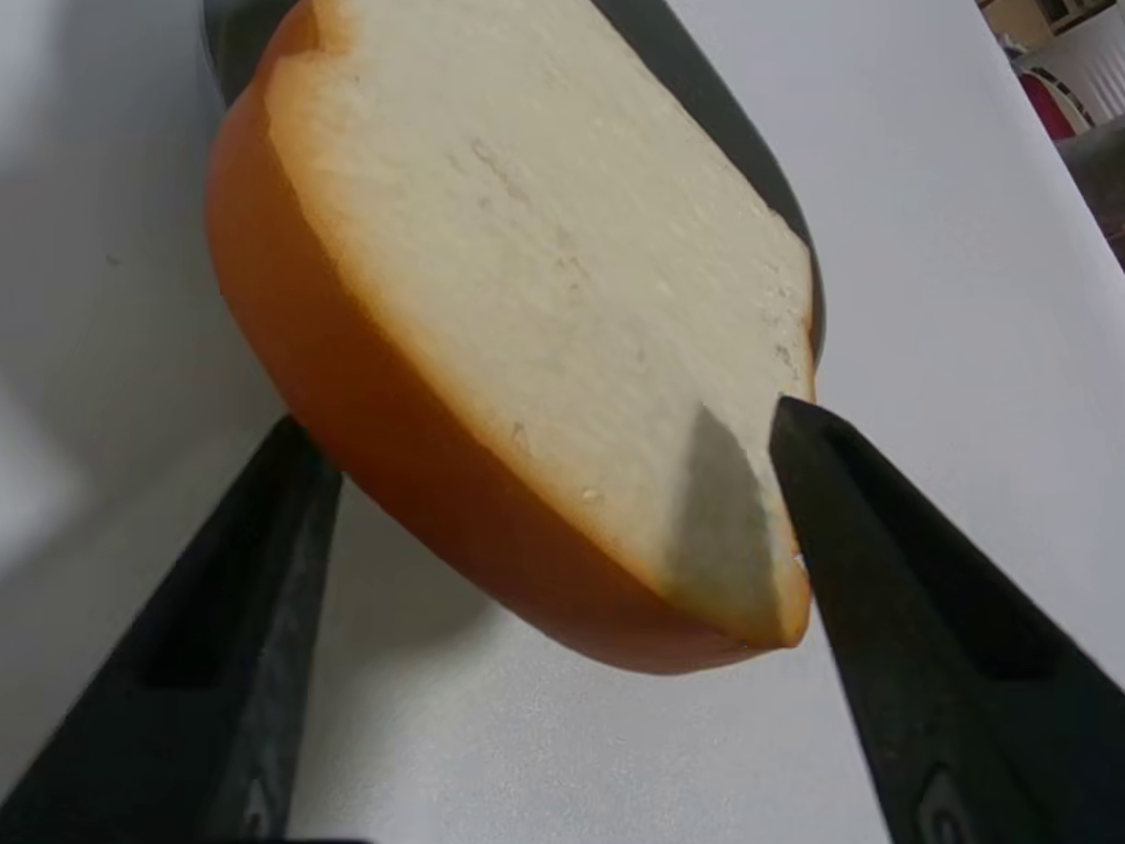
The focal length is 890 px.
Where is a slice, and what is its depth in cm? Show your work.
Position in the image: (540, 289)
Endpoints: (281, 25), (807, 621)
Apparent size = √((807 − 281)² + (621 − 25)²) = 795 px
Physical size ≈ 10.0 cm
Distance from the camera = focal length × physical size / apparent size = 890 × 10.0 / 795 = 11.2 cm
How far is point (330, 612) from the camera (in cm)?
13.1
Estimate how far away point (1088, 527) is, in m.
0.351
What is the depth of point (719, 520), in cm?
11.5
